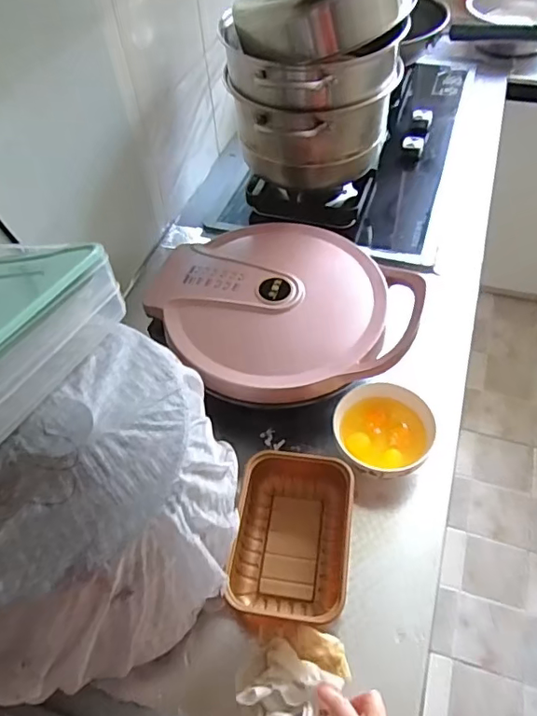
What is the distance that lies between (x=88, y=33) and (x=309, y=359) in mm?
519

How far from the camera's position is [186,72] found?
3.307ft

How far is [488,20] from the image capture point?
4.889 ft

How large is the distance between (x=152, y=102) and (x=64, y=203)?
0.289m

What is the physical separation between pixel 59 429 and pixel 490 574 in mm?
1408

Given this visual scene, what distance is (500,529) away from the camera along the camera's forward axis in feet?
5.108

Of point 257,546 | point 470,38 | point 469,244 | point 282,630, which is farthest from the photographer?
point 470,38

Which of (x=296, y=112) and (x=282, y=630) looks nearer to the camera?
(x=282, y=630)

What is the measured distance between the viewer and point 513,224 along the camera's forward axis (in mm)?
1890

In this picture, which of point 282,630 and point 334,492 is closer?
point 282,630

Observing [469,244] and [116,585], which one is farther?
[469,244]

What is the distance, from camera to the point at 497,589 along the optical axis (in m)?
1.438

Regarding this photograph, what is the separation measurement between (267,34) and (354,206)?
33.3 centimetres

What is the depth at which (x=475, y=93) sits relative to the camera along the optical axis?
4.367 ft

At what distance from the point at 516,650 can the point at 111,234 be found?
1.390m

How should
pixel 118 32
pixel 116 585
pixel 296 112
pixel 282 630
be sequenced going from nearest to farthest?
pixel 116 585 → pixel 282 630 → pixel 118 32 → pixel 296 112

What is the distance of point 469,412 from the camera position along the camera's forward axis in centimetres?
171.8

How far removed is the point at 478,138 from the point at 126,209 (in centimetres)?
81.5

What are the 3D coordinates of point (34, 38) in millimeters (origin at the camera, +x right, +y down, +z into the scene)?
(-274, -374, 627)

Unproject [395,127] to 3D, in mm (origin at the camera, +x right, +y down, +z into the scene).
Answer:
(327, -592, 1374)

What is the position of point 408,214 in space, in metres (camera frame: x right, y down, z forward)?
(0.279, -0.284, 1.064)

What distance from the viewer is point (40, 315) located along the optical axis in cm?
42.8

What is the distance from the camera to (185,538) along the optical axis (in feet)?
1.452
